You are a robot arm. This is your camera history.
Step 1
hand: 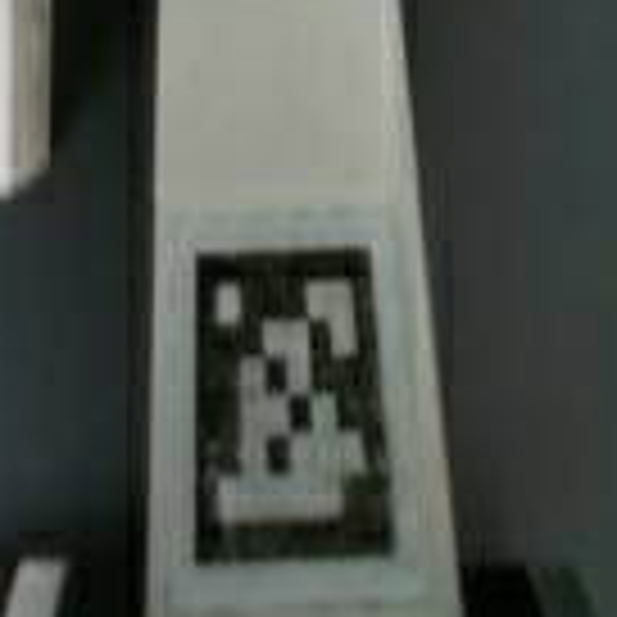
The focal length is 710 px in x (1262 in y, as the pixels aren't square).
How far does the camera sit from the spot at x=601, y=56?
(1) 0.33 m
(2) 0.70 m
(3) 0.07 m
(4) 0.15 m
4

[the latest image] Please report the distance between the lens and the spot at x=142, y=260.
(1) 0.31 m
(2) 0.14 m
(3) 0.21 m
2

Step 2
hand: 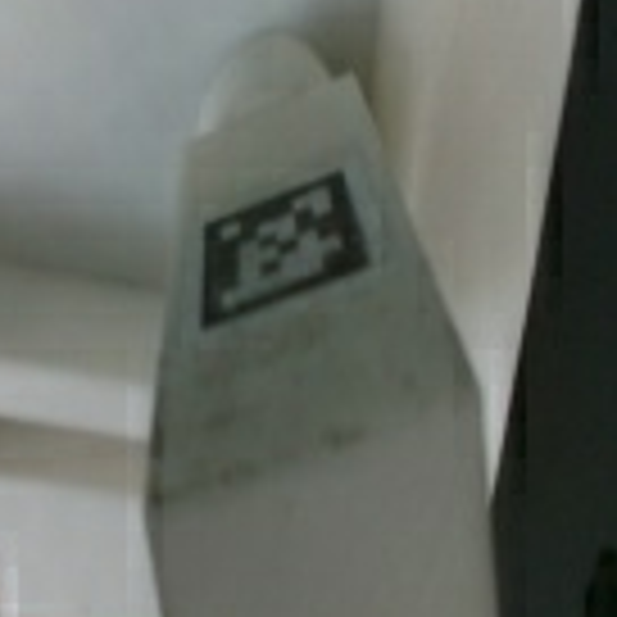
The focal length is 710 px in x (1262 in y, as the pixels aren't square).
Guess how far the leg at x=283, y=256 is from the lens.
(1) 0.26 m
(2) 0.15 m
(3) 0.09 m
3

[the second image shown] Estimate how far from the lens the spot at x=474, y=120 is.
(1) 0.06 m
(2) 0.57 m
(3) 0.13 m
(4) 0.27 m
3

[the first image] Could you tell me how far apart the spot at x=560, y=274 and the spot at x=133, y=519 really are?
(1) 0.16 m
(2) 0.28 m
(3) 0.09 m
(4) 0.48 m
3

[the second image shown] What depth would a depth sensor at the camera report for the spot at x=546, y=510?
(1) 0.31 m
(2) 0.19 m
2

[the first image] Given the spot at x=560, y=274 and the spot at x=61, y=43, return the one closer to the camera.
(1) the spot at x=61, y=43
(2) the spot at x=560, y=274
1

